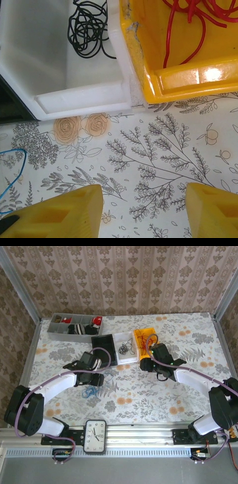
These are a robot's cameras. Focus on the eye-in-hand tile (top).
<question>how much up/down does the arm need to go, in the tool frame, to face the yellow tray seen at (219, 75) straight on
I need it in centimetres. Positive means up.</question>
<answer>4.1</answer>
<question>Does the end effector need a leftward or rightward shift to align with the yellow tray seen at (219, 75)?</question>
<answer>right</answer>
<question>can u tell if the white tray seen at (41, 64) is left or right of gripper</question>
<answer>left</answer>
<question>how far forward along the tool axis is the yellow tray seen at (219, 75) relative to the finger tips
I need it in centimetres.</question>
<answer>7.0</answer>
